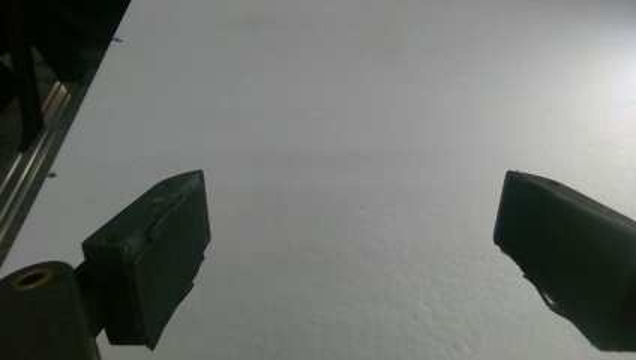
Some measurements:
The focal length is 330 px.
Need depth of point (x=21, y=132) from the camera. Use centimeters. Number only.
101.9

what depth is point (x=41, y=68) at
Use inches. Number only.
43.7

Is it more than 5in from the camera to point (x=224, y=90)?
yes

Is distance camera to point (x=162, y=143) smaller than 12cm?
no

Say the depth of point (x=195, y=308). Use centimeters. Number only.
13.6

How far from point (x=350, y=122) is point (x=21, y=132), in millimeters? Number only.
1259

